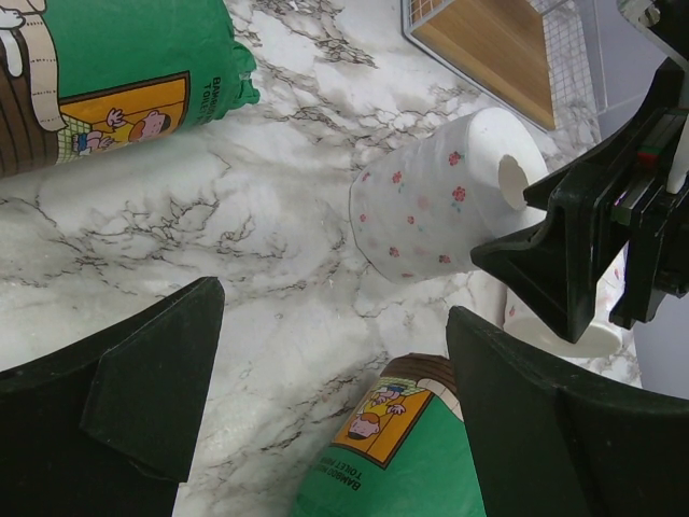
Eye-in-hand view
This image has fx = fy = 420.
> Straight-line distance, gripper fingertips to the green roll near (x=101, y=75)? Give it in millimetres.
Approximately 125 millimetres.
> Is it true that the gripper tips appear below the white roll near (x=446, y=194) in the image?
Yes.
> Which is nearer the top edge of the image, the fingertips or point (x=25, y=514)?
The fingertips are nearer the top of the image than point (x=25, y=514).
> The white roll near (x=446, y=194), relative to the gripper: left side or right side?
The answer is right.
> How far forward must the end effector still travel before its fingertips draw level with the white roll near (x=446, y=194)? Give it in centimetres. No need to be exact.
12 centimetres forward.
